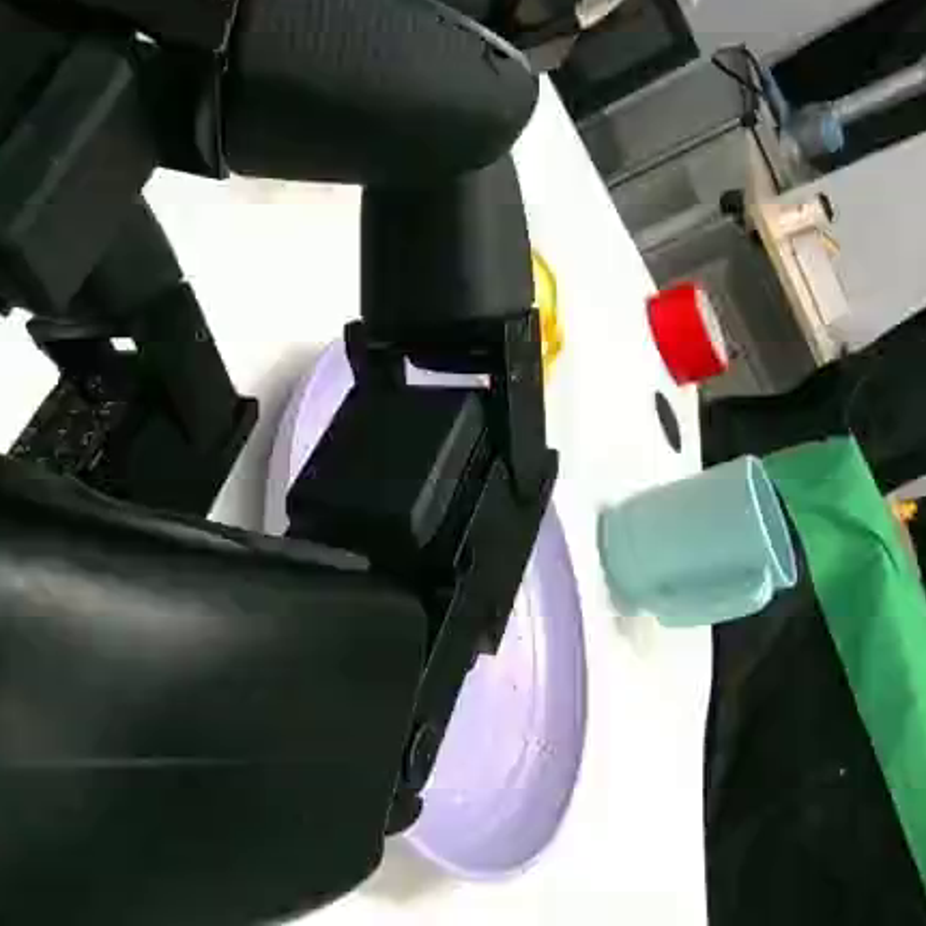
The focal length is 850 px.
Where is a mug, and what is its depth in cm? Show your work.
Location: (695, 542)
Edges: (608, 583), (787, 522)
Size in pixels = √((787 - 608)² + (583 - 522)²) = 189 px
Physical size ≈ 11.3 cm
Distance from the camera = focal length × physical size / size in pixels = 850 × 11.3 / 189 = 50.8 cm
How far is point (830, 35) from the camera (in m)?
2.75
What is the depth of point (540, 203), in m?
0.61
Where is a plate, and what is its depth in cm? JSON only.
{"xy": [523, 757], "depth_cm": 32.9}
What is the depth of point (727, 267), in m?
2.06
